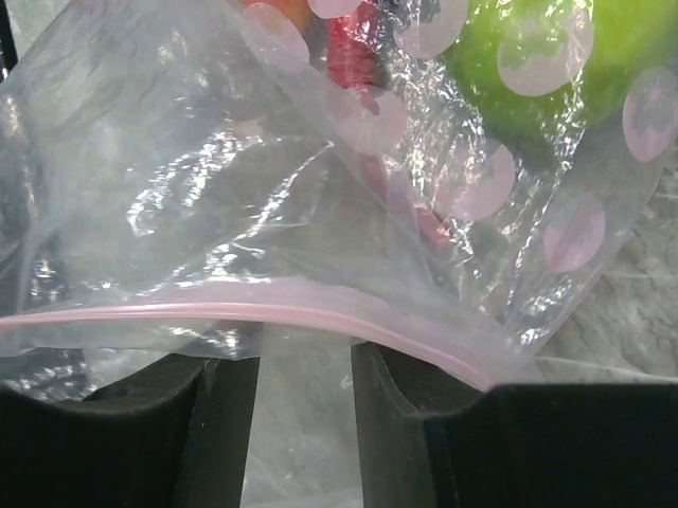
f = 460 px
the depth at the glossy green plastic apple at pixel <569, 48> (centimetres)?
13.5 cm or so.
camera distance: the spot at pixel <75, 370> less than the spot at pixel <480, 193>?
no
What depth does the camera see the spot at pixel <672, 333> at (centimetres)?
Somewhere near 19.1 cm.
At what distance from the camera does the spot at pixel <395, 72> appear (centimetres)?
About 15.8 cm.
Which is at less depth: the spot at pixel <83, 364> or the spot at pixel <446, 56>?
the spot at pixel <446, 56>
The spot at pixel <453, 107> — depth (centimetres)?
The camera is 15.2 cm from the spot at pixel <453, 107>.
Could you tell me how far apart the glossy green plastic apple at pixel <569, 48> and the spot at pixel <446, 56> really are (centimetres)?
Just about 3.6 cm.
